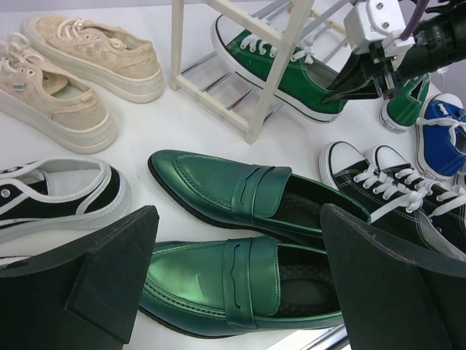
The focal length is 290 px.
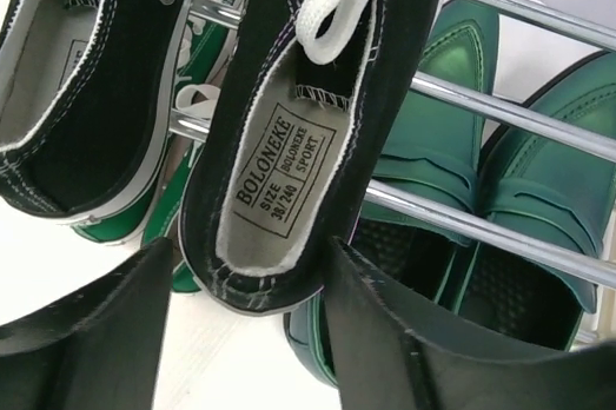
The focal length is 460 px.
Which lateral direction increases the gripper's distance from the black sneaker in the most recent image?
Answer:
right
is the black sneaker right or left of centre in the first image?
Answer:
right
